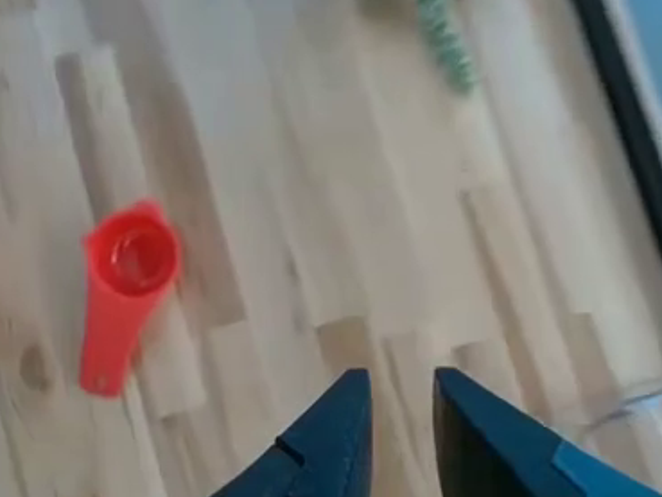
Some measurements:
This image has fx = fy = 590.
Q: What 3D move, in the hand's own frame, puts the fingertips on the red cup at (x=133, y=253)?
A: 16.8 cm to the left, 6.3 cm down, 29.9 cm forward
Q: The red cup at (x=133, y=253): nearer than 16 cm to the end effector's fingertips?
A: No
